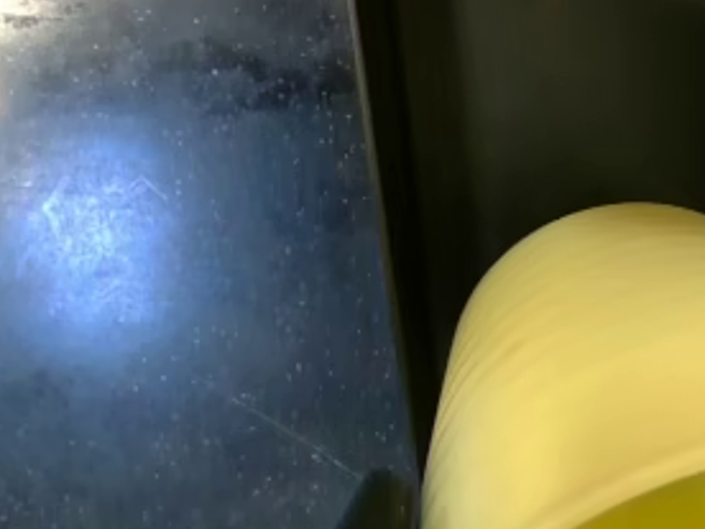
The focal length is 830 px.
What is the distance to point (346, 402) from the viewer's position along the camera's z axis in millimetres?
182

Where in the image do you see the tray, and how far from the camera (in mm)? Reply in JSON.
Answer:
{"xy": [604, 93], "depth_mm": 158}

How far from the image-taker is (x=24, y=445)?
0.181m

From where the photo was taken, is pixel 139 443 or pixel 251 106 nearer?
pixel 251 106

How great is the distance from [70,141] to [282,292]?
5.1 cm

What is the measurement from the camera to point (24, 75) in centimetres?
15.8

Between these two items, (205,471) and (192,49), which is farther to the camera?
(205,471)

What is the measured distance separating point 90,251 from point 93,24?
44mm

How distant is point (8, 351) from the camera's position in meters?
0.175

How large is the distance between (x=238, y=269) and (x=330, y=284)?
1.9 centimetres

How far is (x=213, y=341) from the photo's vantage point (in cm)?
17.6

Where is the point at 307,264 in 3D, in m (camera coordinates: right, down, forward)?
(-0.009, 0.000, 0.172)

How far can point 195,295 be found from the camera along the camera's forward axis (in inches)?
6.81

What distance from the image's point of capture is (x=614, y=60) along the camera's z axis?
0.513 ft

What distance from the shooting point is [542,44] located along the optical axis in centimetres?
15.5

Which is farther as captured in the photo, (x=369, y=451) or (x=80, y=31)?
(x=369, y=451)

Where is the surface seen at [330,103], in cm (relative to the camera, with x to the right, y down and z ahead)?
(-0.4, -3.1, 16.2)

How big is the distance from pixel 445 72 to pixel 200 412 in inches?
3.49
